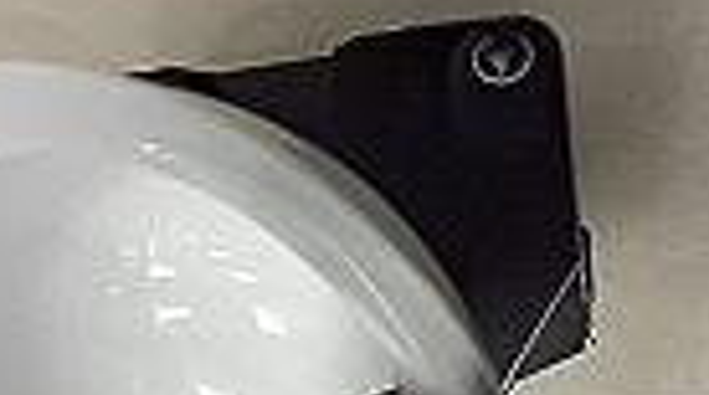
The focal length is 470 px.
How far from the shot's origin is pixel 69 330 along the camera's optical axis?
166mm

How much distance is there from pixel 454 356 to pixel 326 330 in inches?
2.21

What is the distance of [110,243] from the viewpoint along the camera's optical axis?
0.540 ft

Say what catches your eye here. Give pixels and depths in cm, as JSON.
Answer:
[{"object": "white bowl", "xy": [161, 289], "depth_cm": 16.7}]

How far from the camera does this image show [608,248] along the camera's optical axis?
0.632 meters

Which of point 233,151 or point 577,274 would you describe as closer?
point 233,151

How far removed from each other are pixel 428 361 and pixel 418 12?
0.759 metres

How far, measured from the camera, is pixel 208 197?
15.1 centimetres

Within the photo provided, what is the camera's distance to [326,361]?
16.0 centimetres

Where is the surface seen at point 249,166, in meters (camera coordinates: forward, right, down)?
(0.115, -0.026, -0.008)

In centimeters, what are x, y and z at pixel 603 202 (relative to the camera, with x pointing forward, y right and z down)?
(64.2, 34.6, 0.7)

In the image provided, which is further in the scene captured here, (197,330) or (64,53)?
(64,53)

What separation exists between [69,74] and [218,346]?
0.101 m

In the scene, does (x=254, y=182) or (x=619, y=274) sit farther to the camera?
(x=619, y=274)

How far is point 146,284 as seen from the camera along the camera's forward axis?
16.6 cm

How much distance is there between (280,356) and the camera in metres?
0.165

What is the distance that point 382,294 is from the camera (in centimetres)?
11.5

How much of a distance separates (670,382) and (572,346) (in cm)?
27.9
